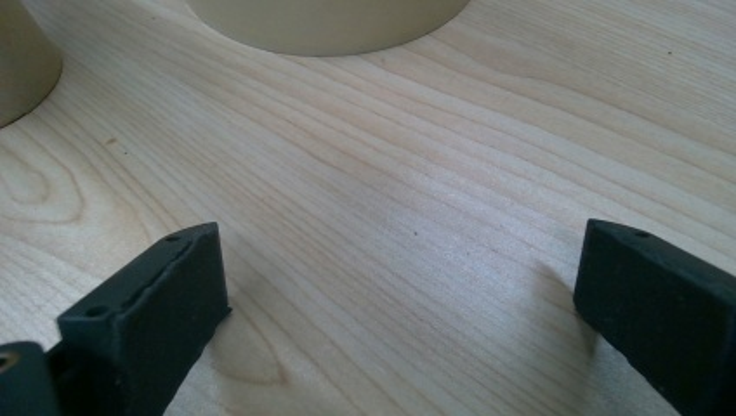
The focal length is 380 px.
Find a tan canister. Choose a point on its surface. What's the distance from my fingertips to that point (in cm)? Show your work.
Where the fingertips would meet: pixel (397, 229), depth ≈ 11.2 cm
Tan canister: pixel (315, 28), depth ≈ 13.0 cm
Forward = object depth - fingertip depth = 13.0 - 11.2 = 1.8 cm
Right of the fingertips ≈ -2.7 cm
Down from the fingertips ≈ -6.9 cm
Straight-line distance = √(forward² + right² + down²) = √(1.8² + (-2.7)² + (-6.9)²) = 7.6 cm
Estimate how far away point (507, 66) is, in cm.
13.7
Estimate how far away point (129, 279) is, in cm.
6.1
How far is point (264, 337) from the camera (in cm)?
9.3
